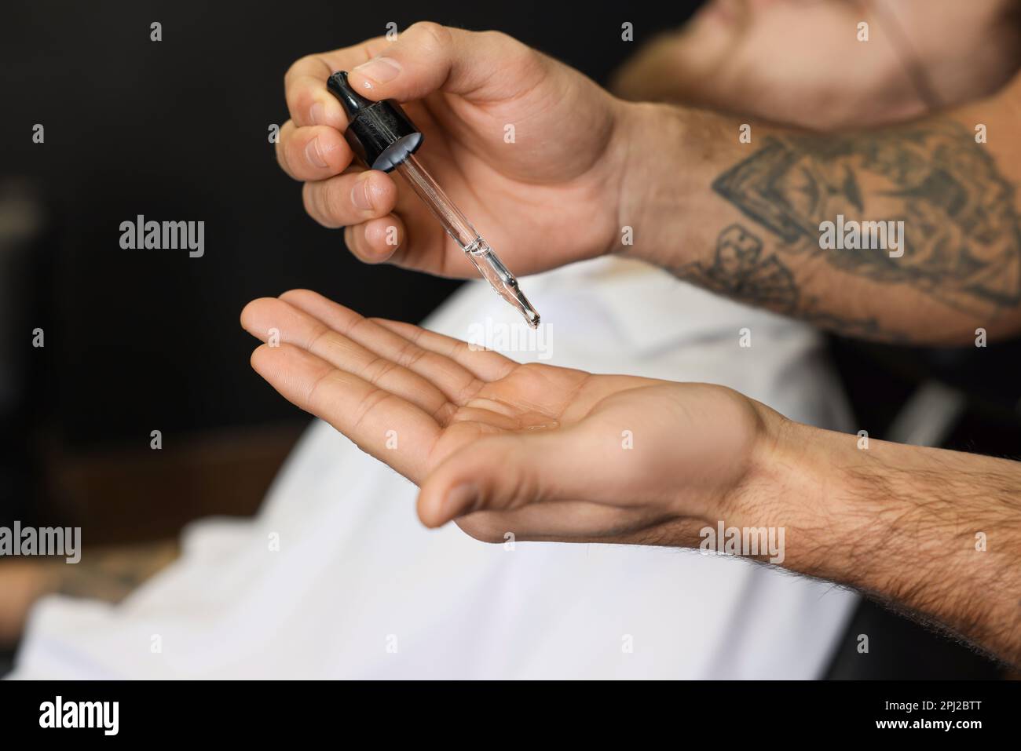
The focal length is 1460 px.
The z-distance from the camera to the glass dropper pipette is 45.0 centimetres.
Based on the photo, the length of the glass dropper pipette is estimated at 10.0 centimetres.
